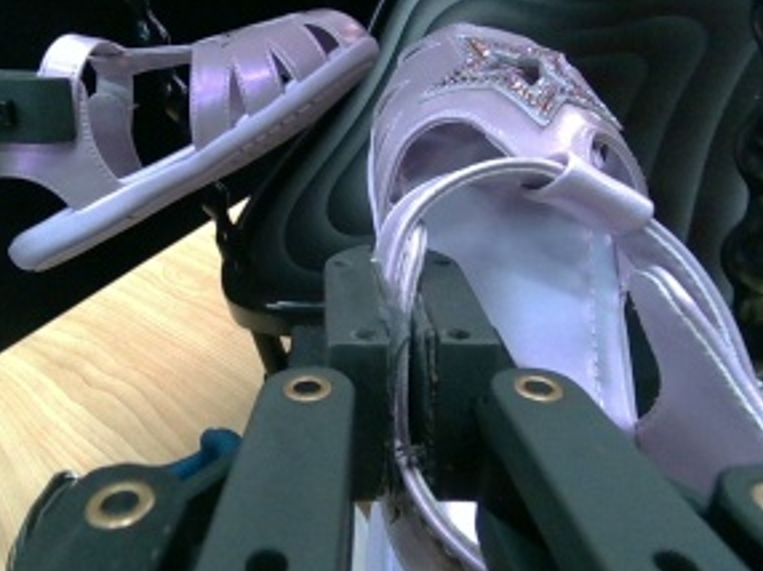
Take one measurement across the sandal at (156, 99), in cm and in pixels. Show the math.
True span ≈ 14.1 cm
Opposite edges: (13, 176), (321, 11)
Span in the image = √((321 − 13)² + (176 − 11)²) = 349 px
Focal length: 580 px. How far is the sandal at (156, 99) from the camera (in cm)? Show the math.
Distance from the camera = focal length × true span / span in the image = 580 × 14.1 / 349 = 23.4 cm
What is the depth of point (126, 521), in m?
0.054
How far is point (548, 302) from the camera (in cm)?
13.3
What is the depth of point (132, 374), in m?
0.443
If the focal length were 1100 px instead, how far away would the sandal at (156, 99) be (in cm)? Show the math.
Distance from the camera = focal length × true span / span in the image = 1100 × 14.1 / 349 = 44.4 cm
